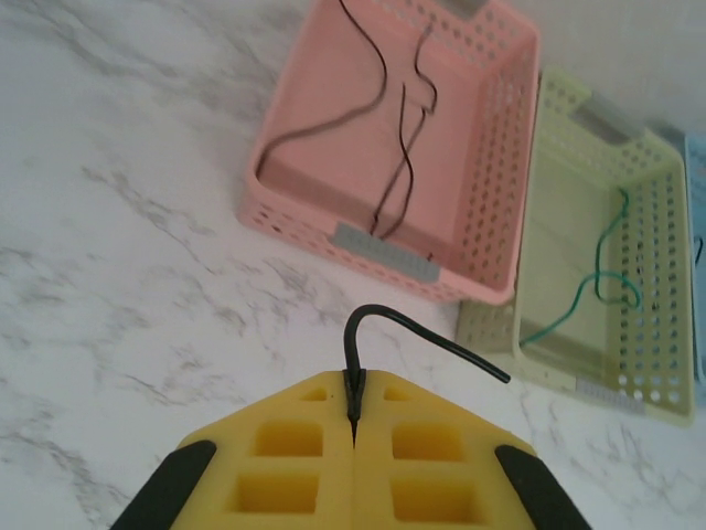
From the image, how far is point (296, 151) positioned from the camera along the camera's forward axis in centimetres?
36.4

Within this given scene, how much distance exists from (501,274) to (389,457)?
28.8 centimetres

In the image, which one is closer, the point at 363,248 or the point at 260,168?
the point at 363,248

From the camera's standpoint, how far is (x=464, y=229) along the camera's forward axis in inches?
15.65

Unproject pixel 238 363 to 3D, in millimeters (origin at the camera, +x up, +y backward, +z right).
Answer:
(-71, -308, -80)

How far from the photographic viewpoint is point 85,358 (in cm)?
27.1

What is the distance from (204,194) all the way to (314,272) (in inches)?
4.08

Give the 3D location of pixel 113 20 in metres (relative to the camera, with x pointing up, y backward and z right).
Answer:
(0.190, -0.332, -0.186)

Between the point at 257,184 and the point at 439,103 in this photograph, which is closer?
the point at 257,184

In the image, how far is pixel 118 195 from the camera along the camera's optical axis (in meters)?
0.30

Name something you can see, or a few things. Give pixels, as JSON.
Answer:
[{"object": "black cable", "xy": [353, 352]}]

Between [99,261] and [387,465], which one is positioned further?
[99,261]

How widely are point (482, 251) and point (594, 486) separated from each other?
0.26 meters

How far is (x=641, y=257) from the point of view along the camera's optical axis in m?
0.47

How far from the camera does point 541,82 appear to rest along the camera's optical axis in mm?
401

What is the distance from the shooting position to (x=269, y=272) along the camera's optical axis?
1.094 ft

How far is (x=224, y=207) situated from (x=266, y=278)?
6.4 centimetres

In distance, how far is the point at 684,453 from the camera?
1.556 ft
